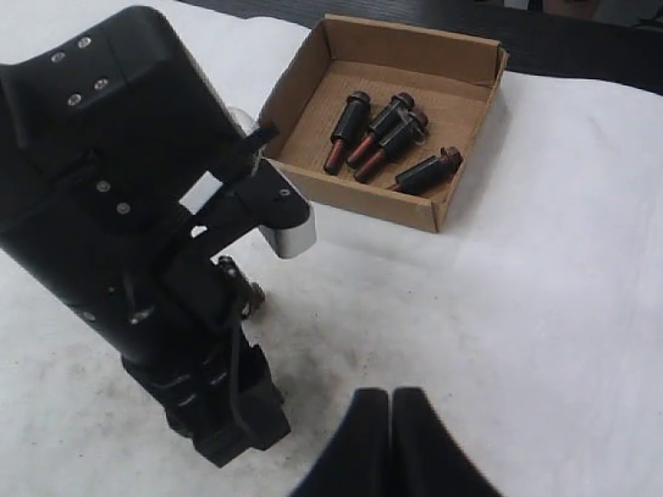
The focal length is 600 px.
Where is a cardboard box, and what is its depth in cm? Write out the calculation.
Location: (452, 72)
Edges: (276, 86), (474, 139)
Size in the image = √((474 − 276)² + (139 − 86)²) = 205 px
Actual size ≈ 16.0 cm
Distance from the camera = focal length × actual size / size in the image = 600 × 16.0 / 205 = 46.8 cm
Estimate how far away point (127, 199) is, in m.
0.225
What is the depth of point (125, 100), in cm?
20.4
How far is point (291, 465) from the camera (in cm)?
36.6
